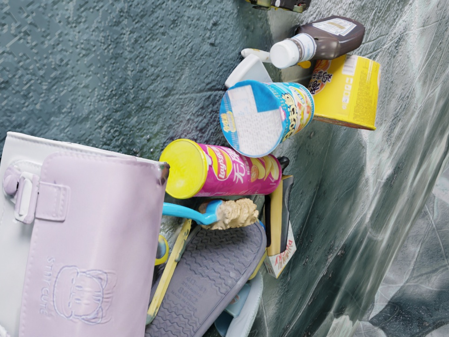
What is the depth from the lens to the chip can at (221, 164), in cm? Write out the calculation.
Opposite edges: (169, 170), (281, 164)
Physical size across the line of sight ~ 15.5 cm
Size in the image = sqrt((281 - 169)**2 + (170 - 164)**2) = 112 px
Focal length ~ 430 px
Depth = focal length * physical size / size in the image = 430 * 15.5 / 112 = 59.5 cm
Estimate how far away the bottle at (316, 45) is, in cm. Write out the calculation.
Opposite edges: (269, 57), (365, 27)
Physical size across the line of sight ~ 15.1 cm
Size in the image = sqrt((365 - 269)**2 + (57 - 27)**2) = 101 px
Depth = focal length * physical size / size in the image = 430 * 15.1 / 101 = 64.3 cm
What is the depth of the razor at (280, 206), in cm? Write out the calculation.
Opposite edges: (282, 156), (271, 256)
Physical size across the line of sight ~ 16.9 cm
Size in the image = sqrt((282 - 271)**2 + (256 - 156)**2) = 101 px
Depth = focal length * physical size / size in the image = 430 * 16.9 / 101 = 72.0 cm
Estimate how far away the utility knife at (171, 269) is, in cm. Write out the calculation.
Opposite edges: (197, 211), (146, 325)
Physical size across the line of sight ~ 17.0 cm
Size in the image = sqrt((197 - 146)**2 + (325 - 211)**2) = 125 px
Depth = focal length * physical size / size in the image = 430 * 17.0 / 125 = 58.5 cm
